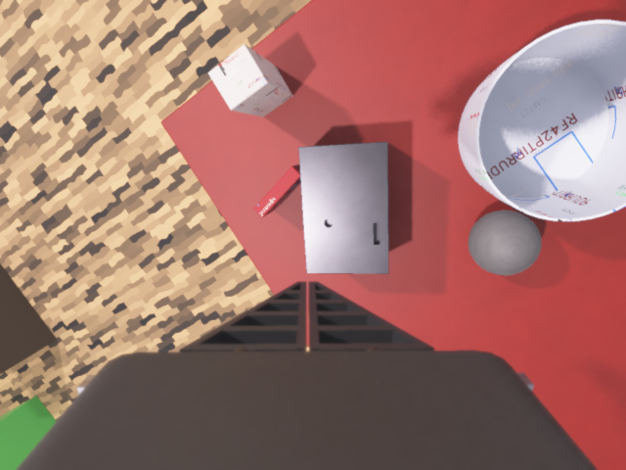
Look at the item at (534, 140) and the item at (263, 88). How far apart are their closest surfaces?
About 17.9 centimetres.
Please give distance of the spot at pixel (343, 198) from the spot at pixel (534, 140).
About 20.9 centimetres.
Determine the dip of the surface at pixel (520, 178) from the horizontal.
About 0°.
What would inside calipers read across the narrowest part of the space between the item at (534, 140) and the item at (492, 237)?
About 0.7 centimetres.
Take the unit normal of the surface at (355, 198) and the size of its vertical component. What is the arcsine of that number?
About 90°.
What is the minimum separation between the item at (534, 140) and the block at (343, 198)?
About 7.1 centimetres.
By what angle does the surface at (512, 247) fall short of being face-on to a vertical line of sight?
About 9°.
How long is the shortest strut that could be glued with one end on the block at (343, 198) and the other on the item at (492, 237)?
About 8.3 centimetres.
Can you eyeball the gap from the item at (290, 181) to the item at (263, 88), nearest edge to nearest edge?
About 6.8 centimetres.
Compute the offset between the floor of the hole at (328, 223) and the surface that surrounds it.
About 0.7 centimetres.
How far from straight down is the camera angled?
About 18°.
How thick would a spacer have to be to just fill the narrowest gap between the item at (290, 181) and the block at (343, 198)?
About 0.6 centimetres.
